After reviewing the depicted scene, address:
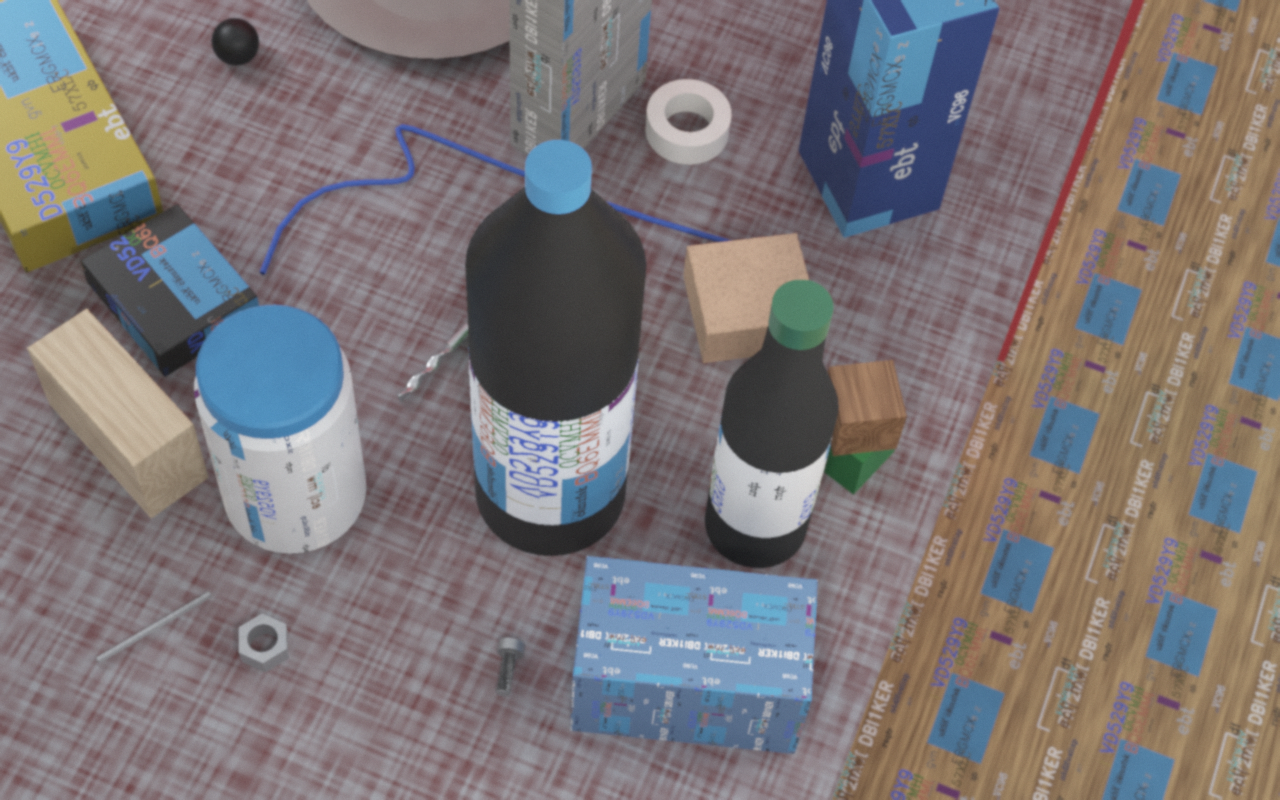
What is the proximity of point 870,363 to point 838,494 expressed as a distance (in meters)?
0.089

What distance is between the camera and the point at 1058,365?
2198mm

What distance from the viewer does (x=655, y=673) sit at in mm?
1055

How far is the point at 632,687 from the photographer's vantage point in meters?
1.058

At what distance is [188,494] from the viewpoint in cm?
118.0

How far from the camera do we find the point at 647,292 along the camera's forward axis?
1266mm

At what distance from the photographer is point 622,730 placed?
111.1 centimetres

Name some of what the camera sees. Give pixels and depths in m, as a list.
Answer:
- bottle (553,356): 0.984 m

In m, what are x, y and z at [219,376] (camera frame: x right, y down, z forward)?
(-0.216, -0.012, 1.053)

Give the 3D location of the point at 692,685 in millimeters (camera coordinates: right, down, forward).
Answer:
(27, 147, 1052)

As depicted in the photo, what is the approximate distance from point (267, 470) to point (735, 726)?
282mm

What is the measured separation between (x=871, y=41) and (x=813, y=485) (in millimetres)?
256

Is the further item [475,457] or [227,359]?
[475,457]

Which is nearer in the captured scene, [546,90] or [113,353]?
[113,353]

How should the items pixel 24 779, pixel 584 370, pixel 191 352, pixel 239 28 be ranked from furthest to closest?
pixel 239 28
pixel 191 352
pixel 24 779
pixel 584 370

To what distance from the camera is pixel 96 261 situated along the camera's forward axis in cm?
122.8

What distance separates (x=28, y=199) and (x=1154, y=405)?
132.4cm

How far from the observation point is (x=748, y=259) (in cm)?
124.1
